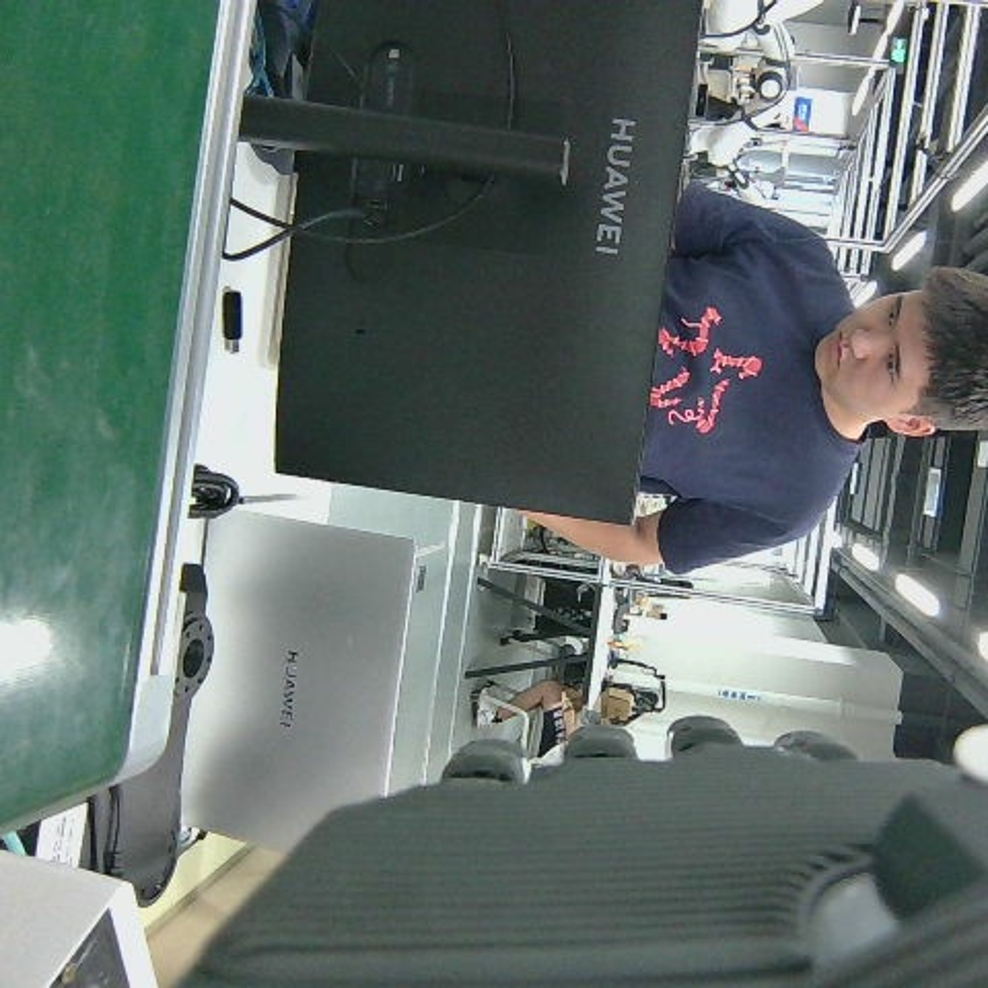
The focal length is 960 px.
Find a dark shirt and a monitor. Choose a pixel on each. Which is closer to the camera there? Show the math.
Dark shirt: pixel (760, 392), depth ≈ 106.1 cm
Monitor: pixel (482, 268), depth ≈ 75.6 cm
Compare the depths: 75.6 < 106.1
Closer: monitor
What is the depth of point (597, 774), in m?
0.10
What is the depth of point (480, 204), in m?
0.75
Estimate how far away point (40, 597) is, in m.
0.28
